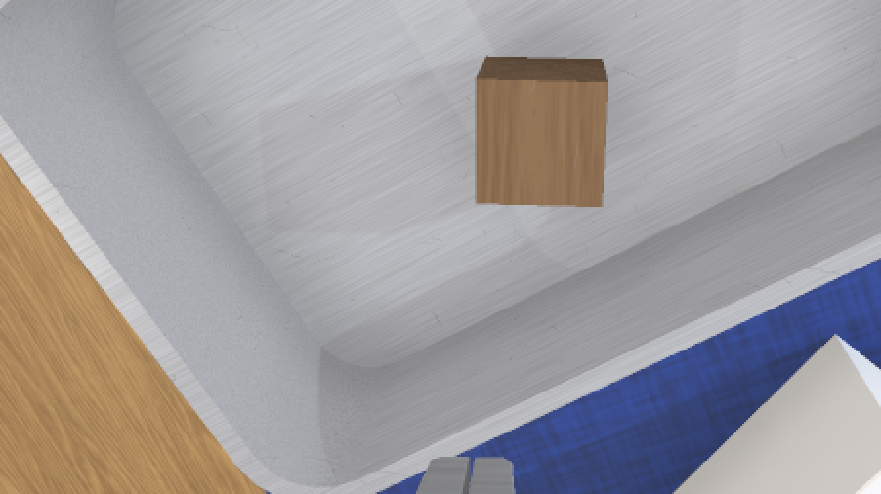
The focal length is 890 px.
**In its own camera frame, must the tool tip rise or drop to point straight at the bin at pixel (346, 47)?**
Up.

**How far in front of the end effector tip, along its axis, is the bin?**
232 mm.

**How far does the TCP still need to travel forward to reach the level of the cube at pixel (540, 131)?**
188 mm.

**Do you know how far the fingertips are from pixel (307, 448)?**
221 mm.

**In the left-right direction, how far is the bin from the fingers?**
Left 68 mm.

